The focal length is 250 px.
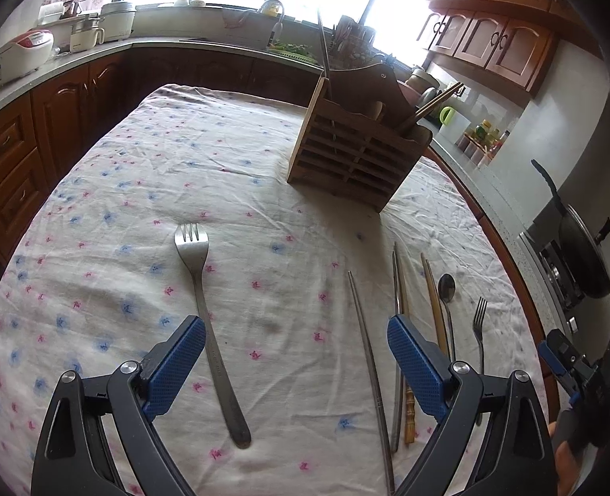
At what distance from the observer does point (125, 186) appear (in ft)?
0.665

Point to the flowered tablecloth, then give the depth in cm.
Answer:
(147, 179), 22.0 cm

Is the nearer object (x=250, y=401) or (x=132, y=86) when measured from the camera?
(x=250, y=401)

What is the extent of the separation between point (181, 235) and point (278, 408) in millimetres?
154

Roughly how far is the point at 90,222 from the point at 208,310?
147mm

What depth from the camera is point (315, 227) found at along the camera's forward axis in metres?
0.264

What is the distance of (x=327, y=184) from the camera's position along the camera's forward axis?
1.015 ft

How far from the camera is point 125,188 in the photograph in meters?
0.201

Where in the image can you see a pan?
[580, 251]

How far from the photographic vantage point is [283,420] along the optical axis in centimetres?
13.3

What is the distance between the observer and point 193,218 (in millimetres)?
214

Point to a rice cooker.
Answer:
(20,56)

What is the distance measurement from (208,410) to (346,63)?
175.8 cm

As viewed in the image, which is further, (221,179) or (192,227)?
(221,179)

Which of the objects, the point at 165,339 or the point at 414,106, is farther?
the point at 414,106

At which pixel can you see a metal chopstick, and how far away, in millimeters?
[366,346], 193 millimeters

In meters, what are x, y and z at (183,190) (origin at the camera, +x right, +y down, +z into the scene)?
(-0.126, -0.060, 0.229)

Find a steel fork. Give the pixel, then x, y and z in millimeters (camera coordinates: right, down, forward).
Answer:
(204, 307), at (-73, 43, 165)

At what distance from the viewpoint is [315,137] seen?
0.259m

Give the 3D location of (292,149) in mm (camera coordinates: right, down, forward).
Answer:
(-18, -155, 365)

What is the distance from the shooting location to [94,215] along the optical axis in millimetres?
168

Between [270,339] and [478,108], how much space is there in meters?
1.687

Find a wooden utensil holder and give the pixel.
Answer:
(358, 156)
